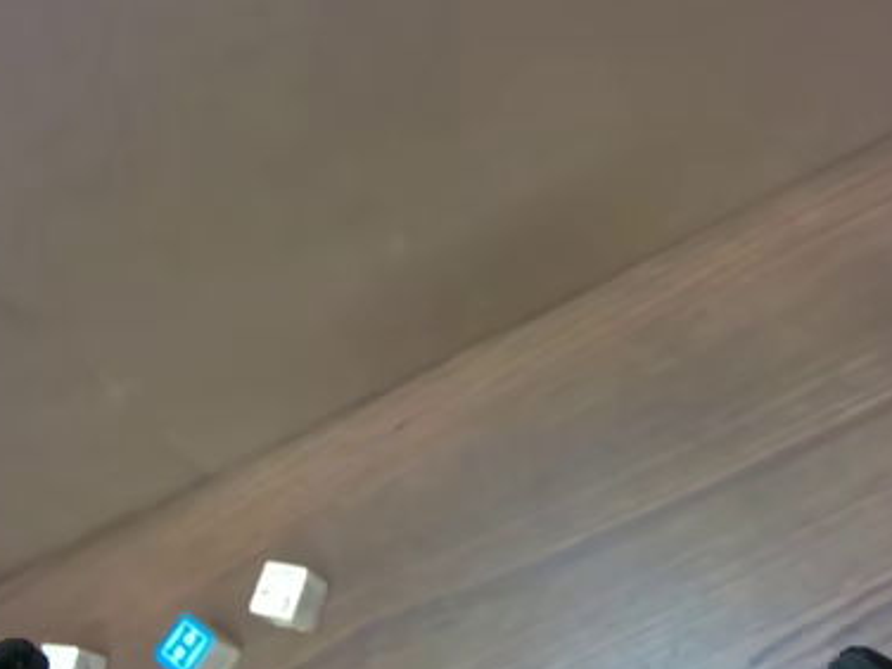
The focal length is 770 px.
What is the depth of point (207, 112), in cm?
35.3
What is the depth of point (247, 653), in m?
0.47
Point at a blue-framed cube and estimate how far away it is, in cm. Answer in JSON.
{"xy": [193, 653], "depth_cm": 44.3}
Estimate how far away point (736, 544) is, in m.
0.41
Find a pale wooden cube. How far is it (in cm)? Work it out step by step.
Pixel: (288, 591)
Endpoints: (256, 585), (321, 607)
Span in pixels = √((321 − 256)² + (607 − 585)²) = 69 px
Real span ≈ 4.0 cm
Distance = focal length × real span ÷ span in pixels = 770 × 4.0 ÷ 69 = 44.6 cm
